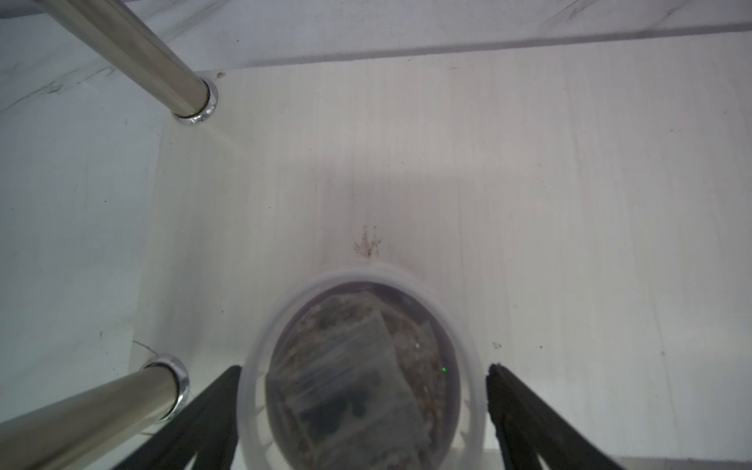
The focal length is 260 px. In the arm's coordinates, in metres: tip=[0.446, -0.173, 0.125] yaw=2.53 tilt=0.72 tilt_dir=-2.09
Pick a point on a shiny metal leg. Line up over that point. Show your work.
Shiny metal leg: pixel (103, 22)
Where the gripper would land: (370, 381)
Gap right in the image ~ -0.107 m
Gap up in the image ~ 0.132 m
Image right, in the arm's axes = (cos(yaw), sin(yaw)) = (cos(2.53), sin(2.53)) = (-0.819, 0.574)
Image up, in the arm's axes = (-sin(yaw), cos(yaw)) = (-0.574, -0.819)
Move = gap right * image right + gap up * image up = -0.107 * (-0.819, 0.574) + 0.132 * (-0.574, -0.819) = (0.012, -0.170) m
Goal = tip + move = (0.446, -0.173) + (0.012, -0.170) = (0.458, -0.343) m
Length of the move = sqrt(0.012**2 + (-0.170)**2) = 0.170 m
Lined up before the move (within 0.02 m)? 0.170 >= 0.02, so no
